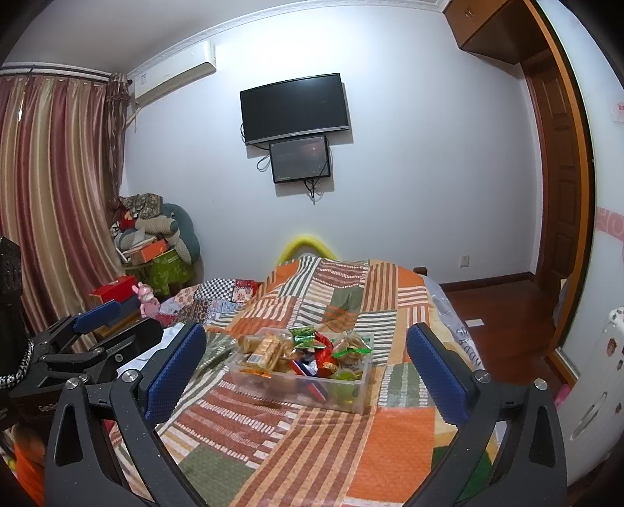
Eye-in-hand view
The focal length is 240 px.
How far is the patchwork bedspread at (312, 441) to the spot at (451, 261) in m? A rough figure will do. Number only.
1.8
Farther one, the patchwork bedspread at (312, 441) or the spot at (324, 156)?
spot at (324, 156)
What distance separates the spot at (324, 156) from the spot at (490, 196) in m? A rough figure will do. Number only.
1.3
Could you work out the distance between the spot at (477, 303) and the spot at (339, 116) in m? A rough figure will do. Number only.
1.7
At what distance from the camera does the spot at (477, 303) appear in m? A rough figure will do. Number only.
1.5
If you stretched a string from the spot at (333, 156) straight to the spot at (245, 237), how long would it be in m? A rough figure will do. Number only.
0.9
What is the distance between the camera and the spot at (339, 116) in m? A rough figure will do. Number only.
1.4
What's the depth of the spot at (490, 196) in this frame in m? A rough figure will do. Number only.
1.4
